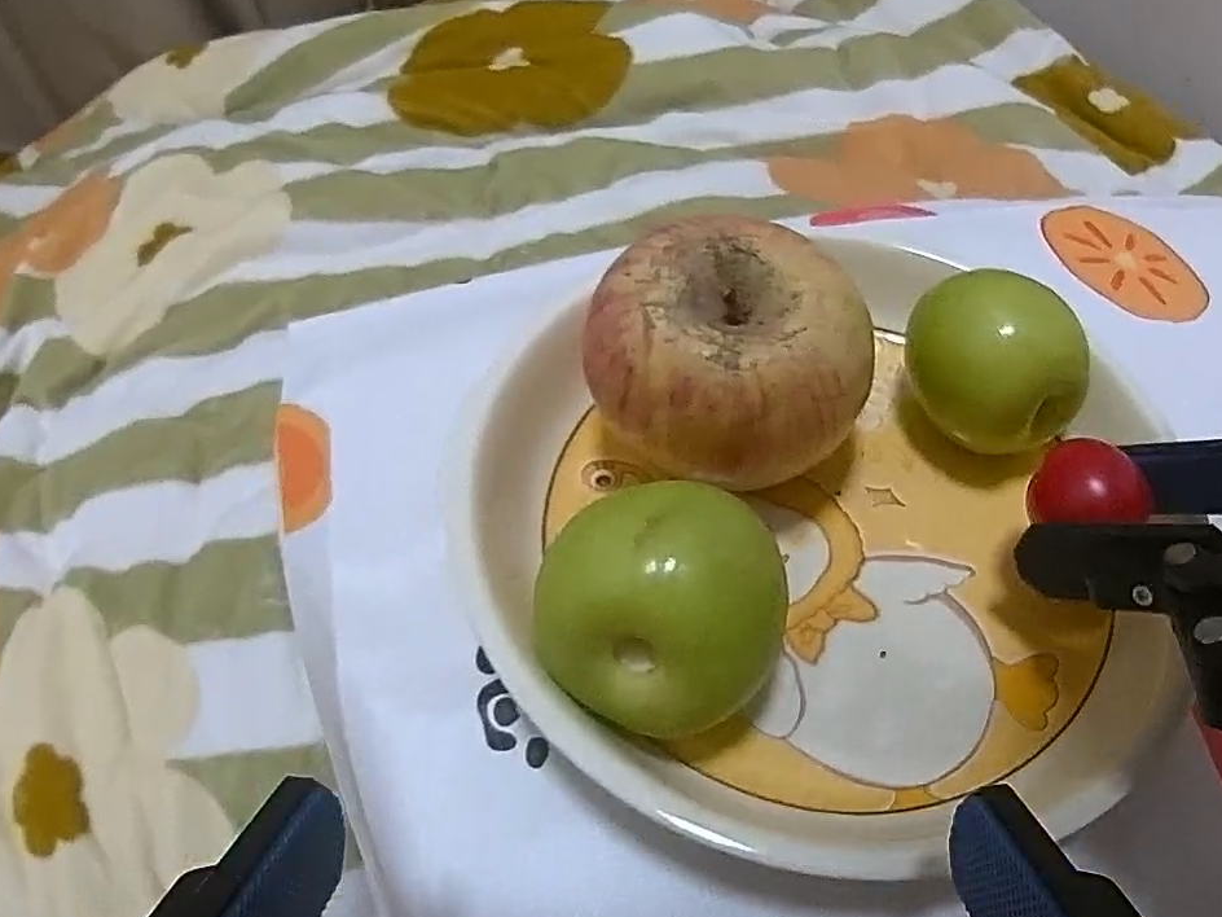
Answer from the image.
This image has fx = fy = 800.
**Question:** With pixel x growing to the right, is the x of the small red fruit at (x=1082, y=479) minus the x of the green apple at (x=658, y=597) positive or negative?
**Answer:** Positive.

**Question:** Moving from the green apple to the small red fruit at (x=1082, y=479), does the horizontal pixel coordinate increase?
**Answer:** Yes.

